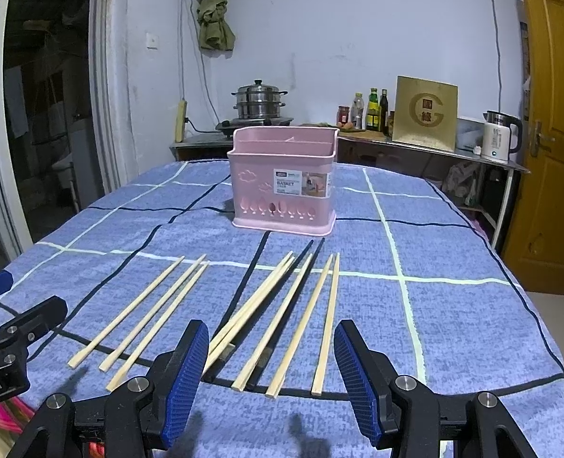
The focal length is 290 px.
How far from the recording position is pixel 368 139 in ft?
3.991

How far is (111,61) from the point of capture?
40.30 inches

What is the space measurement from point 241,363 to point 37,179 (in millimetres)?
3738

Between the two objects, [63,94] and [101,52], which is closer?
[101,52]

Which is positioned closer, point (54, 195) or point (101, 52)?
point (101, 52)

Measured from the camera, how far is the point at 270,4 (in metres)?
1.457

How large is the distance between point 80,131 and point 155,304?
194.6cm

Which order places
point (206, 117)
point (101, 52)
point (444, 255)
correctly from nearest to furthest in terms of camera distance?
point (444, 255) → point (101, 52) → point (206, 117)

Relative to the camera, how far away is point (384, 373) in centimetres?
7.7

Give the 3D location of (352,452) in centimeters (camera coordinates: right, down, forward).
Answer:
(4.0, 11.7, 11.8)

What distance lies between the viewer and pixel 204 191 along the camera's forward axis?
58.5cm

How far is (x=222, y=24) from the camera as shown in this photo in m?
1.510

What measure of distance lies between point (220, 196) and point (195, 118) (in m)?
1.293

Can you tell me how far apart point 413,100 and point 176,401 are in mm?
1359

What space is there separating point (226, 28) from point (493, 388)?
2.055m

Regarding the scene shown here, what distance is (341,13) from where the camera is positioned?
54.52 inches

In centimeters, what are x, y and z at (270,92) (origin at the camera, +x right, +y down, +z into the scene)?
(-5.5, -72.8, 143.3)

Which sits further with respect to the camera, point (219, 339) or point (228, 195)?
point (228, 195)

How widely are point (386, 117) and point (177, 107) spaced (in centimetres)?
117.5

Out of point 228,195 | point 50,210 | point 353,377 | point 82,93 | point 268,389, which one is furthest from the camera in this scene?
point 50,210

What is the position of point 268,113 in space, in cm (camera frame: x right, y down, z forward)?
(-6.4, -61.8, 147.3)

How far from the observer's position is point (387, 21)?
1.328 m

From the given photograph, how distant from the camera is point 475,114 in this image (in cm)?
137.6
